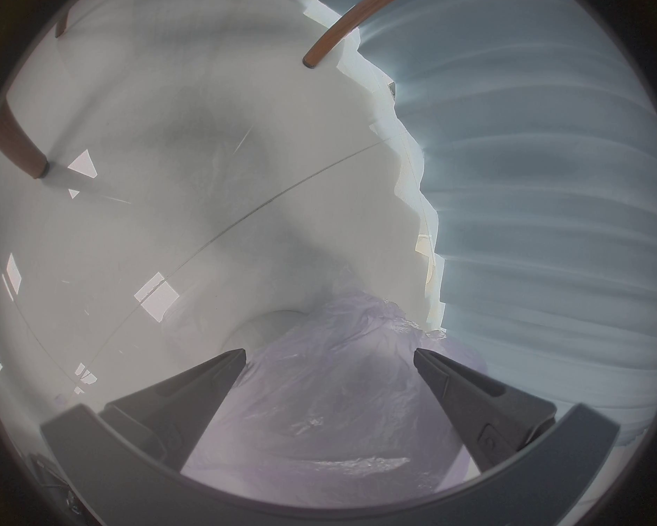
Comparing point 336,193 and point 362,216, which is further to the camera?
point 362,216

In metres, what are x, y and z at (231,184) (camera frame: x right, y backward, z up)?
(-0.117, -0.193, 0.095)

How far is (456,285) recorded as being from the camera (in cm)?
58.2

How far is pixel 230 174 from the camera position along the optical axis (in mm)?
190

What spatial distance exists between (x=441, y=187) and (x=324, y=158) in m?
0.300

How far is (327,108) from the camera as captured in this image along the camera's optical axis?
26.3 centimetres

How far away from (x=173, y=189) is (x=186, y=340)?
177 mm

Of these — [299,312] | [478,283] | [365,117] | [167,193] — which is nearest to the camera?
[167,193]

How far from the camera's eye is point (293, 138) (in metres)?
0.234

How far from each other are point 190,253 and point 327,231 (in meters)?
0.199

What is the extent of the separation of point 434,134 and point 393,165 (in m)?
0.136

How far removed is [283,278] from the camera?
0.834 ft

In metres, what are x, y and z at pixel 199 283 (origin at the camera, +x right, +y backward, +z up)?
(-0.150, -0.183, -0.023)

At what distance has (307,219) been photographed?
0.267 metres

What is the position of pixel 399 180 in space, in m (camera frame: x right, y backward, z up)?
(0.181, -0.422, 0.212)

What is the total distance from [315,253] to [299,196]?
89 mm

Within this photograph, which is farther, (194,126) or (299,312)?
(299,312)

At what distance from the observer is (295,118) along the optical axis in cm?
23.0

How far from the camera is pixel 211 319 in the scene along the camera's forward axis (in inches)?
7.65

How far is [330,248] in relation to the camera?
302mm

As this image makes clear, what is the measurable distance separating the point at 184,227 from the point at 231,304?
0.107 meters

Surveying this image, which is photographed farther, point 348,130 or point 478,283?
point 478,283

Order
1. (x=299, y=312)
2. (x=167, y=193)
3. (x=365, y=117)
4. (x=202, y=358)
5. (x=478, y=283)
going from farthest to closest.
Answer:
(x=478, y=283) > (x=365, y=117) > (x=299, y=312) > (x=202, y=358) > (x=167, y=193)
